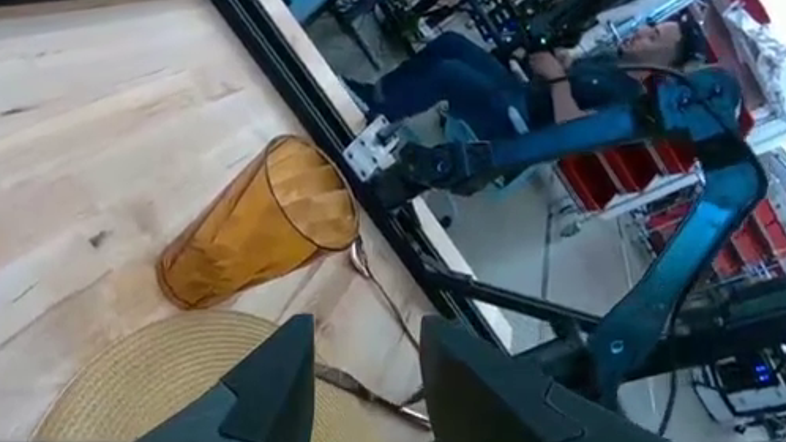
What's the camera's distance to the round woven placemat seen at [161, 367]? (Unit: centimetres) Tell me briefly.

Estimated at 39.2 cm.

The round woven placemat is on the left or the right of the end effector? Tell me briefly.

I'm going with left.

Based on the wrist camera, what up or down move of the end effector aligns it with the round woven placemat? (Unit: centimetres) Tell me briefly.

Looks like 16.4 cm down.

